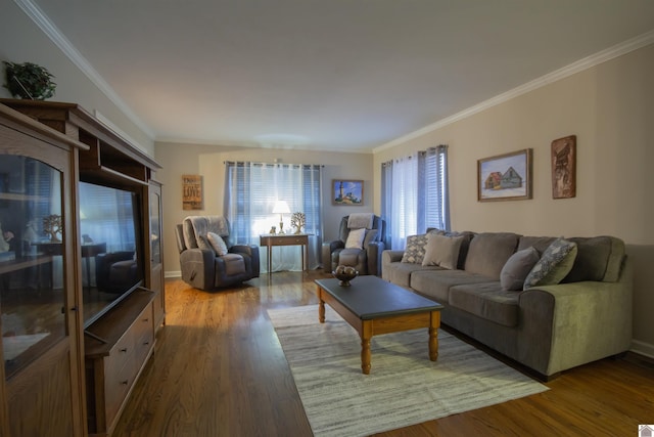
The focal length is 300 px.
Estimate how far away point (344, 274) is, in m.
2.654
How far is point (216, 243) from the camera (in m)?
4.355
